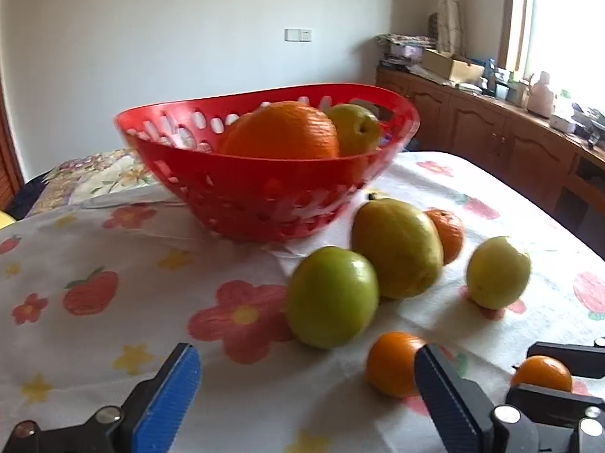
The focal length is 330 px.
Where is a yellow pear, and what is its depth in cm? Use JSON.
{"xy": [396, 249], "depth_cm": 17.6}
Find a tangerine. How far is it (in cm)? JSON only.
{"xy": [448, 233], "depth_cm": 21.7}
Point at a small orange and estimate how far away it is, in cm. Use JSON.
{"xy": [392, 363], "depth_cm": 14.2}
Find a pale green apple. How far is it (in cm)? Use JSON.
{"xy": [498, 271], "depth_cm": 18.1}
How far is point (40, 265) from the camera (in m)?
0.22
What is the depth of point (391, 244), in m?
0.18
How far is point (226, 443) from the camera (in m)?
0.13
